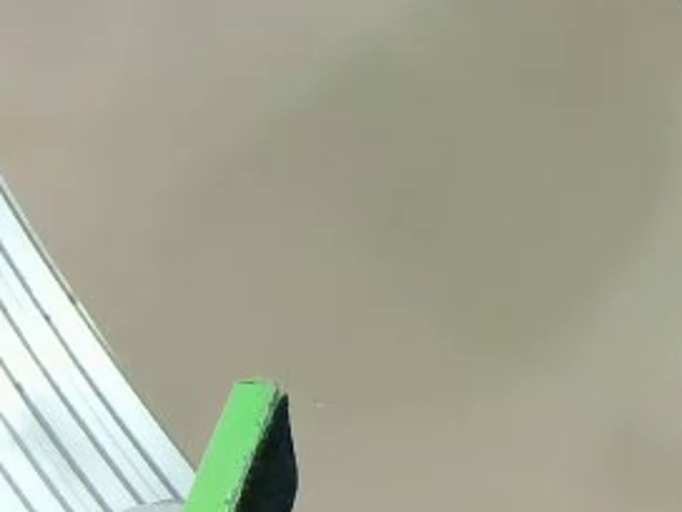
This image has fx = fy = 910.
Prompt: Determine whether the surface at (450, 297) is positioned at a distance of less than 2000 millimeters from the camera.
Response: Yes

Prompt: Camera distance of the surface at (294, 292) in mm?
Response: I'd estimate 702 millimeters.

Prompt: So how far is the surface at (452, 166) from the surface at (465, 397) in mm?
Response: My estimate is 186 millimeters.

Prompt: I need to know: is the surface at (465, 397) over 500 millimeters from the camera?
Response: Yes

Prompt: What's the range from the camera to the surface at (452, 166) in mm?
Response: The camera is 732 millimeters from the surface at (452, 166).

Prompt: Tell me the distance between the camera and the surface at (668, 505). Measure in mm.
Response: It's roughly 702 millimeters from the lens.

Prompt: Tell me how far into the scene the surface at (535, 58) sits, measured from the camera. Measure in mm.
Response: Estimated at 757 millimeters.

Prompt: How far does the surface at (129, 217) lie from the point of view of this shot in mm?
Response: Somewhere near 699 millimeters.

